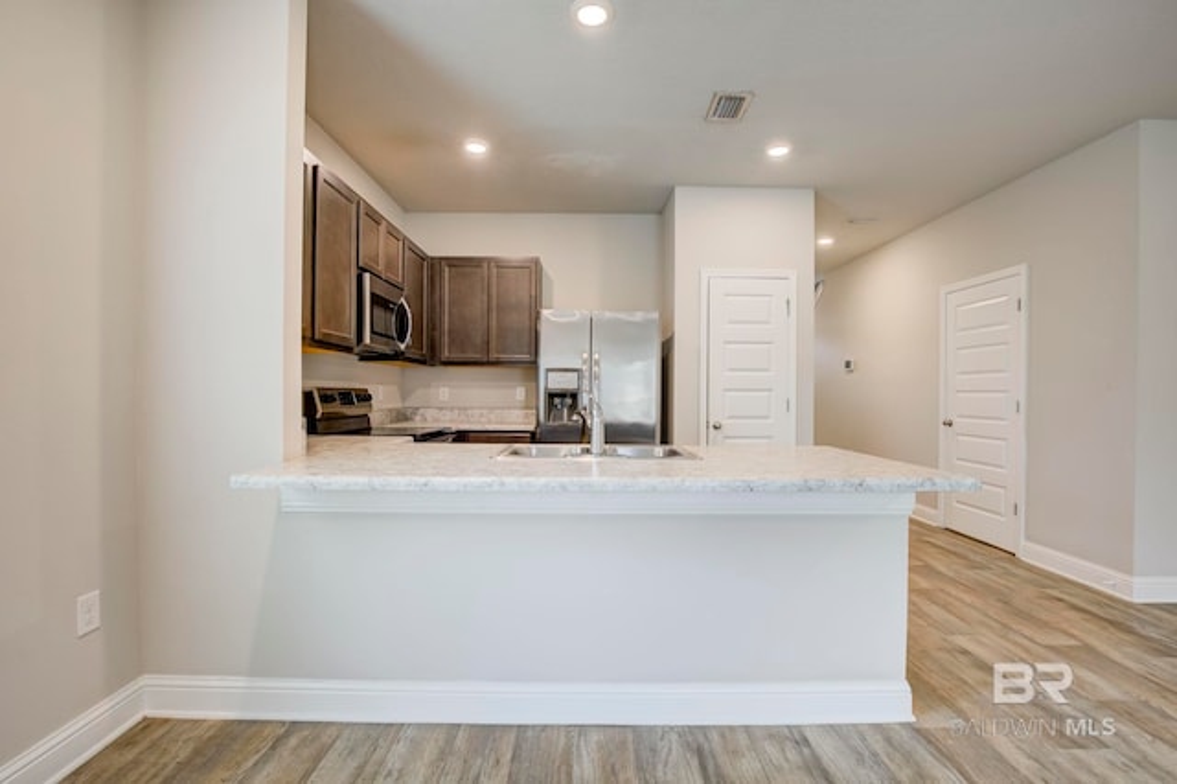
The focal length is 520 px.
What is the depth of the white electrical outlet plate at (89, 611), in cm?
165.1
